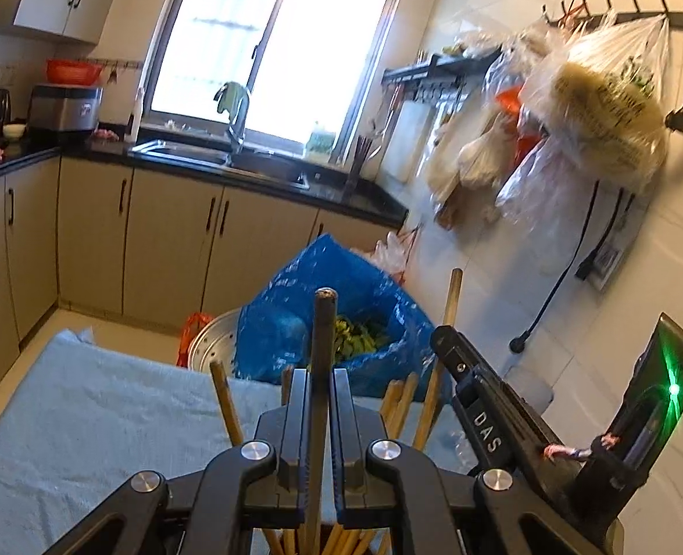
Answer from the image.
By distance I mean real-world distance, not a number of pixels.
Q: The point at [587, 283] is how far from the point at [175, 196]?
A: 1.30 m.
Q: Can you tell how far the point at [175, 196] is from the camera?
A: 1.21 m.
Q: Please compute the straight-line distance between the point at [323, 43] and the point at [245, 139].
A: 0.67 m.
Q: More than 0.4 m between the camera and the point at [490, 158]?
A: Yes.
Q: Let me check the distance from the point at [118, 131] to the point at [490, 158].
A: 1.63 m.
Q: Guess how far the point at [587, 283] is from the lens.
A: 0.54 m.
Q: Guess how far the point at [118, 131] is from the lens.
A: 1.40 m.
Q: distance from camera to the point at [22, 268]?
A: 0.94 m.
